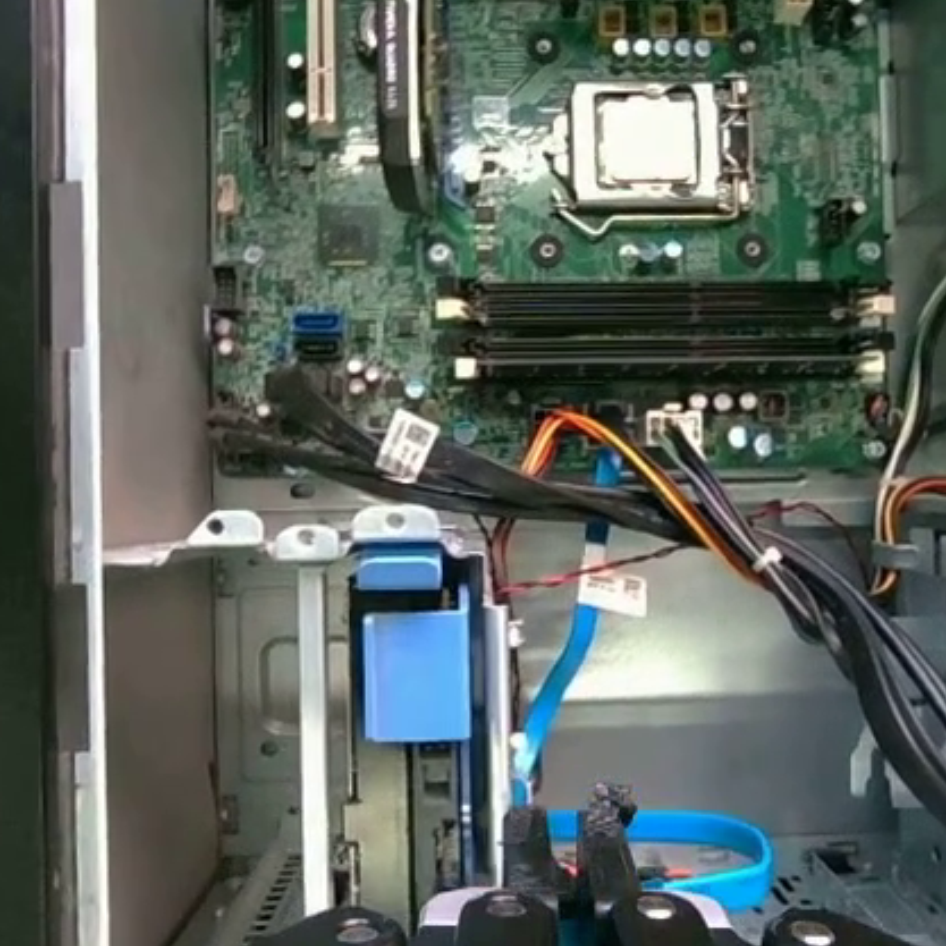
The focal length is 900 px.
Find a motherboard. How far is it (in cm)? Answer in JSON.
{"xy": [534, 175], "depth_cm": 32.3}
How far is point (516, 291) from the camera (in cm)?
31.5
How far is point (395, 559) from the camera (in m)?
0.179
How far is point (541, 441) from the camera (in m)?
0.287
